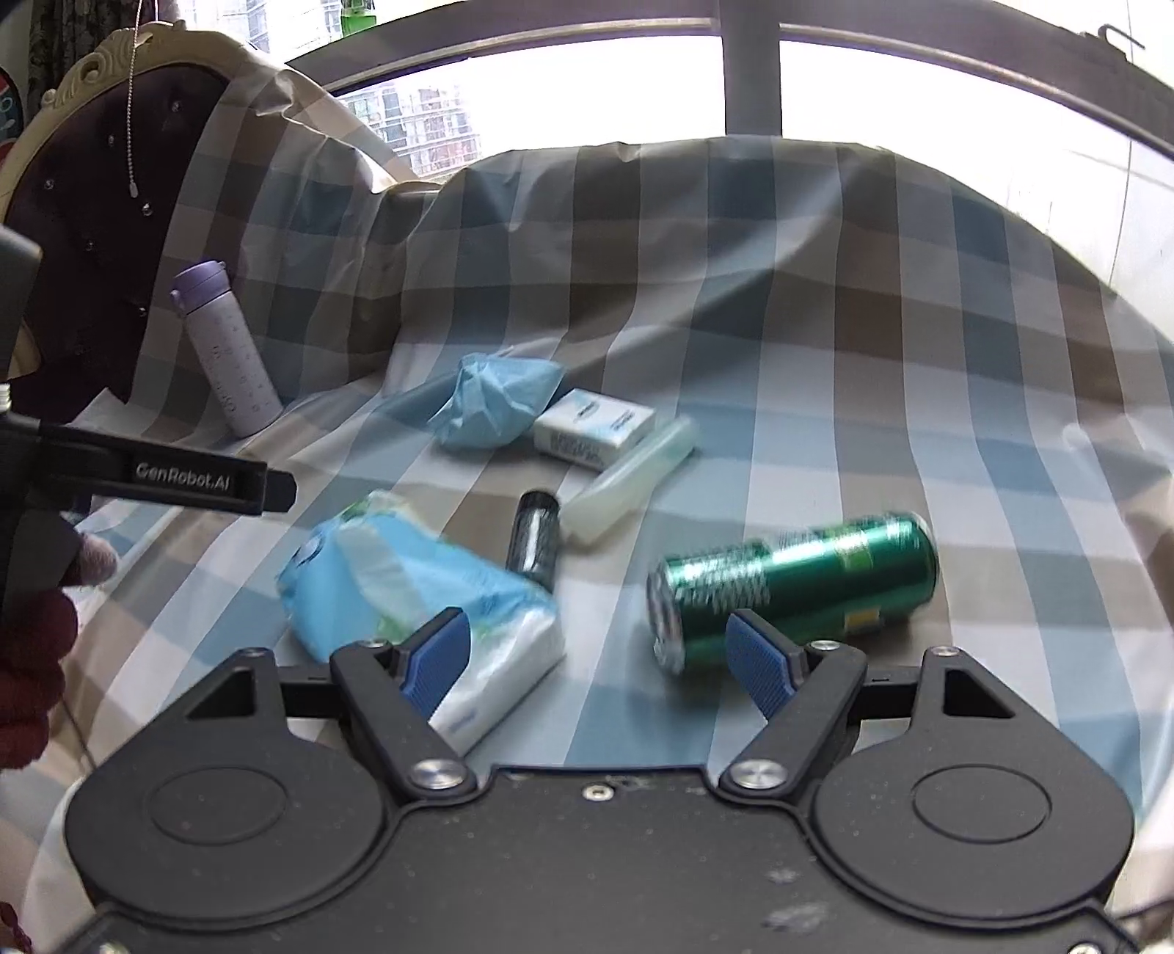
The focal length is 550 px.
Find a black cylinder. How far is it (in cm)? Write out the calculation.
Position in the image: (535, 536)
Endpoints: (511, 535), (560, 543)
Apparent size = √((560 − 511)² + (543 − 535)²) = 50 px
True size ≈ 2.8 cm
Distance from the camera = focal length × true size ÷ apparent size = 550 × 2.8 ÷ 50 = 30.8 cm
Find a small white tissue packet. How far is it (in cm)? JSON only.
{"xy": [595, 428], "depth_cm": 36.9}
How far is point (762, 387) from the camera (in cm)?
41.7
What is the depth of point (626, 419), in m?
0.374
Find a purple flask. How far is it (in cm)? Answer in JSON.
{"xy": [224, 351], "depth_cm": 44.0}
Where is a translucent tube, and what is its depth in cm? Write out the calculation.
Position in the image: (630, 476)
Endpoints: (615, 462), (647, 500)
Apparent size = √((647 − 615)² + (500 − 462)²) = 50 px
True size ≈ 3.2 cm
Distance from the camera = focal length × true size ÷ apparent size = 550 × 3.2 ÷ 50 = 35.2 cm
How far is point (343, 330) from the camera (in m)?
0.509
